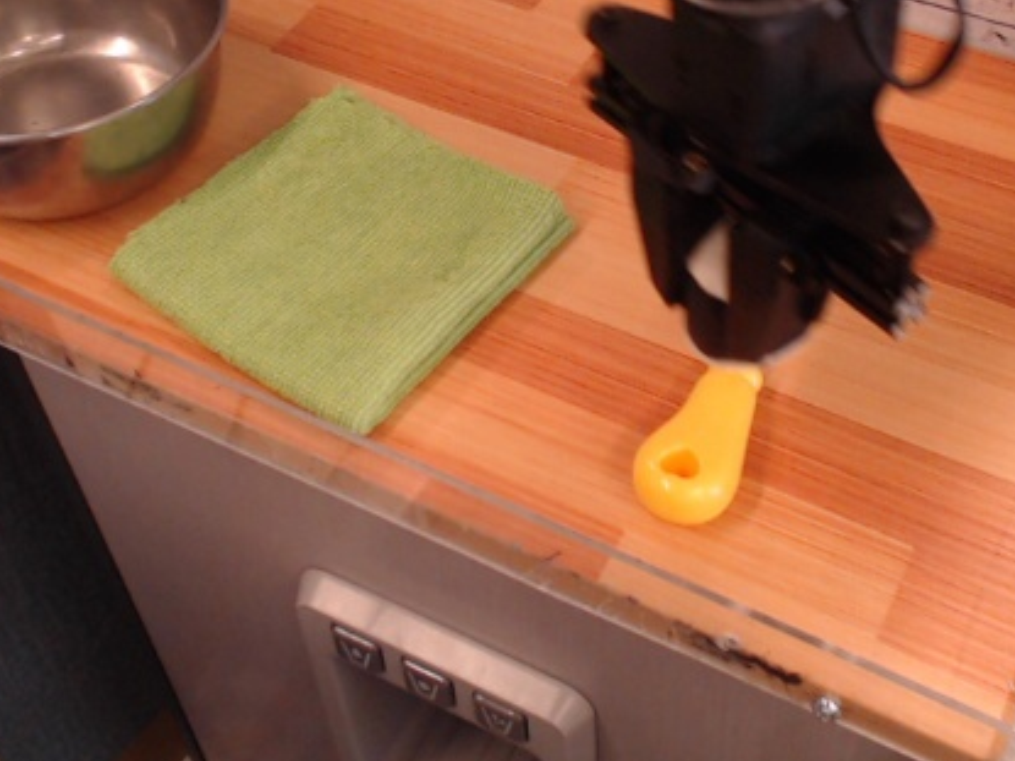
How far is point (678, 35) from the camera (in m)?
0.32
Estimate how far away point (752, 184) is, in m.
0.34
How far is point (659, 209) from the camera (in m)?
0.35
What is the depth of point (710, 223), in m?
0.37
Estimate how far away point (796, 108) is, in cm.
31.6
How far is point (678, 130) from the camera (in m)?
0.35
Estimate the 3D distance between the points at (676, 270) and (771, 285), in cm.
4.6
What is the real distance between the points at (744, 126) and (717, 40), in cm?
2.0
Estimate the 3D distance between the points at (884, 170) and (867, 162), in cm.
0.4
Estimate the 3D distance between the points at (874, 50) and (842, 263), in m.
0.05
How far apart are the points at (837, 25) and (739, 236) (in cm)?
5.2
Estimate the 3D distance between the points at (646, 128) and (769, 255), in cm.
4.6
